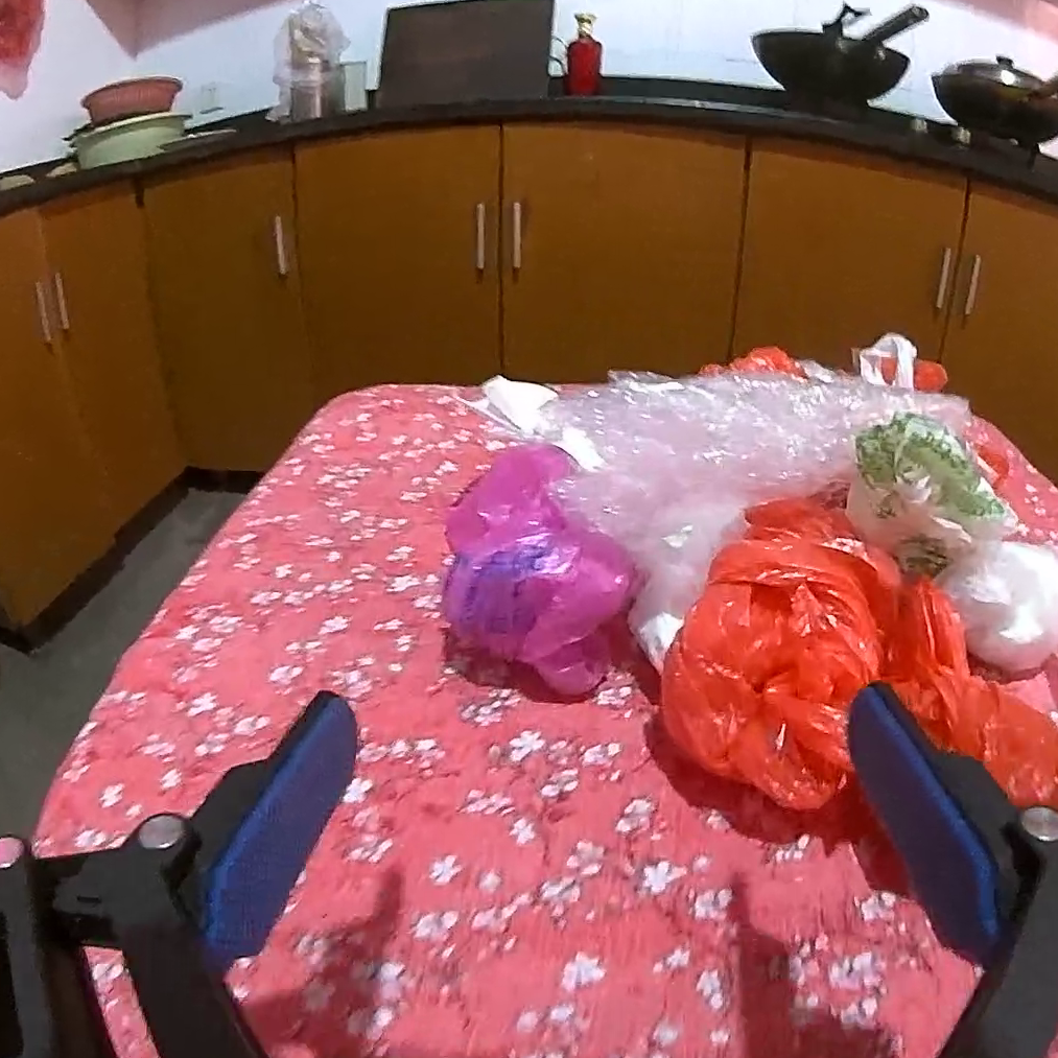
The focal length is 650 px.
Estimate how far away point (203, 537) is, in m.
1.140
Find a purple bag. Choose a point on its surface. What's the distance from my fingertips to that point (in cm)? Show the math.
Where the fingertips would meet: pixel (604, 683), depth ≈ 13.1 cm
Purple bag: pixel (535, 568), depth ≈ 20.8 cm
Ahead = object depth − fingertip depth = 20.8 − 13.1 = 7.7 cm
Right of the fingertips ≈ -2.3 cm
Down from the fingertips ≈ -1.7 cm
Straight-line distance = √(ahead² + right² + down²) = √(7.7² + (-2.3)² + (-1.7)²) = 8.2 cm
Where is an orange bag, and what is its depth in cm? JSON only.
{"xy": [806, 662], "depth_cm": 17.5}
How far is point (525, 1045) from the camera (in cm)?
12.2
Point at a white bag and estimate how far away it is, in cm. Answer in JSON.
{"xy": [1020, 605], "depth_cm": 21.8}
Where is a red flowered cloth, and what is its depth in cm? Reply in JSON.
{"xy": [357, 589], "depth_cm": 27.9}
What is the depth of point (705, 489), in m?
0.199
